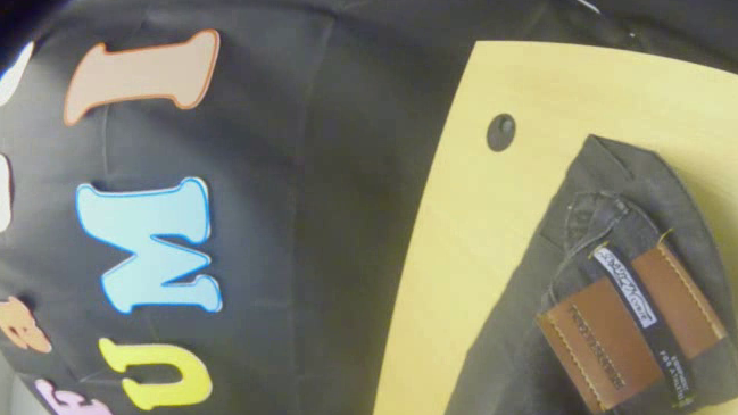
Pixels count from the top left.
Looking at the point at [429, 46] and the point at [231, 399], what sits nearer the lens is the point at [429, 46].
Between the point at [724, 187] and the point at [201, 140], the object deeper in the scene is the point at [201, 140].
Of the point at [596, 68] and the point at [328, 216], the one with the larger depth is the point at [328, 216].
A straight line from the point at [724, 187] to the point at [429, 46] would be 58.3 cm long.
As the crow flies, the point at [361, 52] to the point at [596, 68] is 41.9 cm.
